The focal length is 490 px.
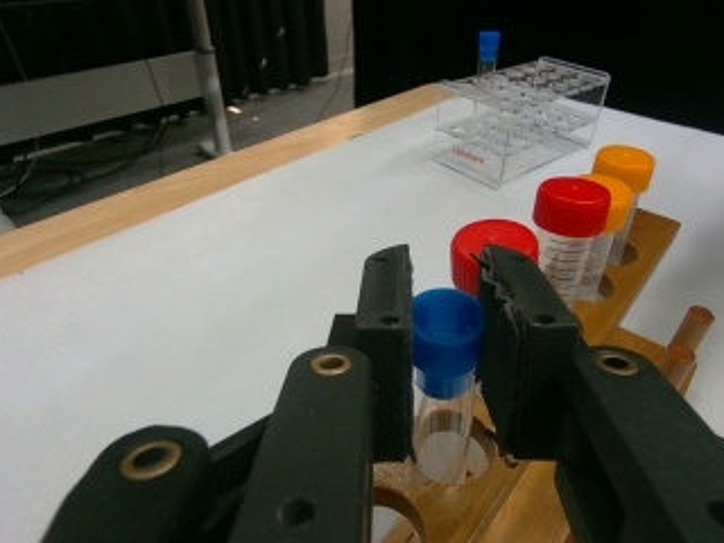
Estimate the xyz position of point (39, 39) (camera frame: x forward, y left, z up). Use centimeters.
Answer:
(165.7, 103.6, 74.9)

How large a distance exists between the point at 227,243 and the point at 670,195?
0.371 meters

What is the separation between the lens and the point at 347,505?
0.159 feet

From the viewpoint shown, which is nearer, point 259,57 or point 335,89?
point 259,57

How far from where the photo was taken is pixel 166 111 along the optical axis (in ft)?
7.146

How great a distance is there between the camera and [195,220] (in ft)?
1.253

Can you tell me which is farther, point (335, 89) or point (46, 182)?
point (335, 89)

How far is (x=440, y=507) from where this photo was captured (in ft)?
0.369

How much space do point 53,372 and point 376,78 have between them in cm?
149.0

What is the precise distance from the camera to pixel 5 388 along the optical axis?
0.834 ft

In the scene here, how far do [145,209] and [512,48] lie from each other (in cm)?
104.2

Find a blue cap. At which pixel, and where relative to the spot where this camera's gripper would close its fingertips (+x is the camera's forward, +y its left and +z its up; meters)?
(446, 338), offset (-0.026, 0.003, -0.004)

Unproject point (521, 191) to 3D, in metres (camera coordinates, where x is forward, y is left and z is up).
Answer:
(0.418, -0.139, 0.070)

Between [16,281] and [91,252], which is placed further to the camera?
[91,252]

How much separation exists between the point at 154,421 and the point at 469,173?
32.4 cm

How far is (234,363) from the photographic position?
0.265 meters

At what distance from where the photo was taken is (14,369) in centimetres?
26.3

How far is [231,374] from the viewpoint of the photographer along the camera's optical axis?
10.17 inches
